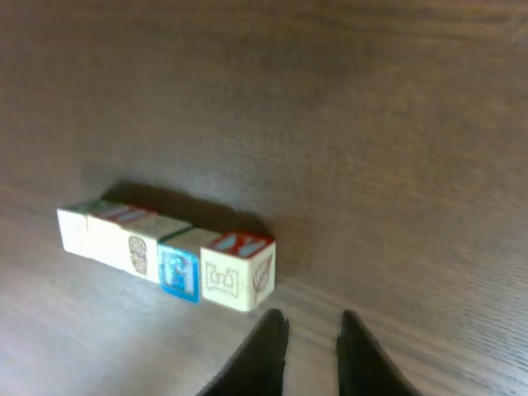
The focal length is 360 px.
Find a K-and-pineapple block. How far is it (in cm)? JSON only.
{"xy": [238, 259], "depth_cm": 17.9}
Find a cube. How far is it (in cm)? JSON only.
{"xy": [74, 213], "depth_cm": 22.9}
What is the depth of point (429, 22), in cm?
14.5
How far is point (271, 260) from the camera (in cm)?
19.9
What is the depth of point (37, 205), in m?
0.30
